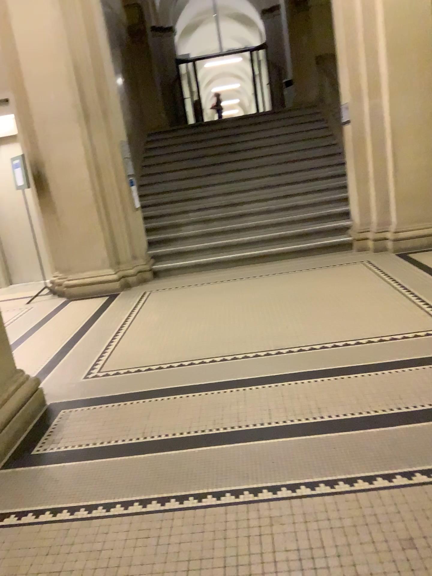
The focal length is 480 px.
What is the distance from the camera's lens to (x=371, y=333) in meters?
3.51

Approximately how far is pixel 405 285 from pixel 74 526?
139 inches

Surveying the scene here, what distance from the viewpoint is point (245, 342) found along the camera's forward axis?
3715 mm

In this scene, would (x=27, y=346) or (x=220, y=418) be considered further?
(x=27, y=346)

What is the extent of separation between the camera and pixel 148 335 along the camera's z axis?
13.7 feet

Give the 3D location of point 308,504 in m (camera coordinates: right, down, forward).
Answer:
(0.37, 0.88, 1.90)

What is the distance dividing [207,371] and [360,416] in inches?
45.8

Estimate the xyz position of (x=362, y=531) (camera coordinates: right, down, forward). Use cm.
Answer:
(53, 90, 173)

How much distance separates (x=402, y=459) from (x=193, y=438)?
39.9 inches

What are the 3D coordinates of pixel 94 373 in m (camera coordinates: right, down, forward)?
(-0.89, 0.68, 3.54)

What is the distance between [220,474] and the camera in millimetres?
2162

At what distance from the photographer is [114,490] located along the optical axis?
216 centimetres

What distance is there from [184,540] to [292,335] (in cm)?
210

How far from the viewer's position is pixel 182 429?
102 inches

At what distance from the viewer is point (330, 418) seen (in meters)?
2.48

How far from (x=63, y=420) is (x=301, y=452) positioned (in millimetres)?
1485

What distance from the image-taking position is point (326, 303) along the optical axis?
428cm

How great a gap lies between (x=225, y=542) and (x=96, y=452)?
96cm

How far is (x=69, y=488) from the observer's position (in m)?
2.22
